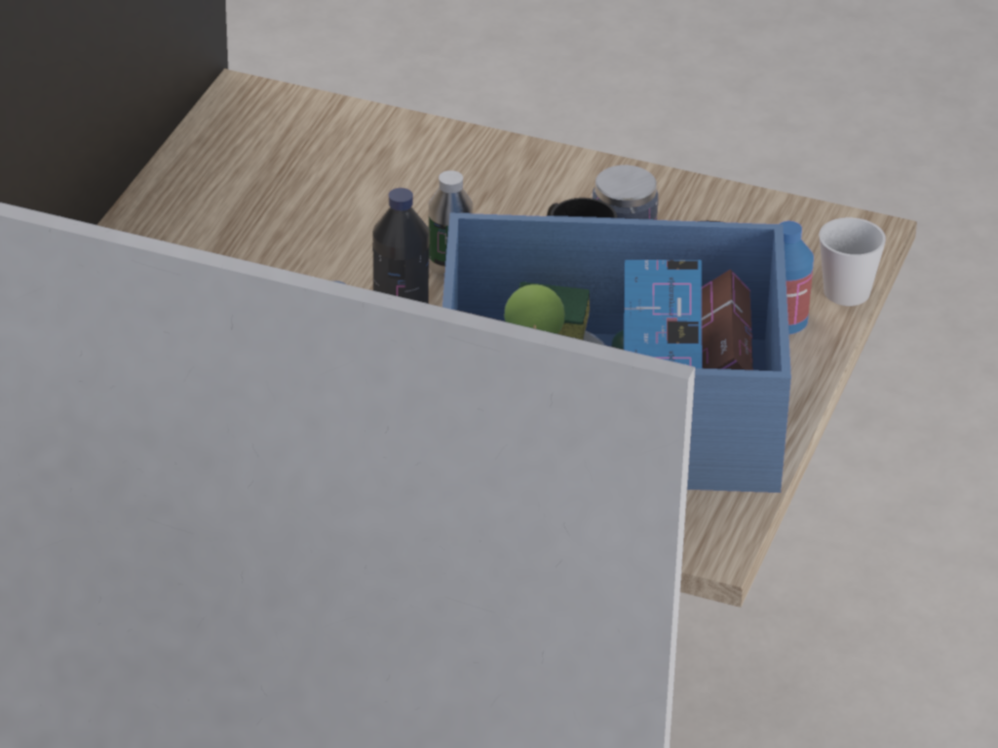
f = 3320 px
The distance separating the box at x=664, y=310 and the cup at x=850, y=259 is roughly 35 centimeters.
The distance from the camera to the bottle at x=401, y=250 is 401 centimeters.
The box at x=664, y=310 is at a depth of 384 centimeters.
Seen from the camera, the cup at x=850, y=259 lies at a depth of 408 centimeters.
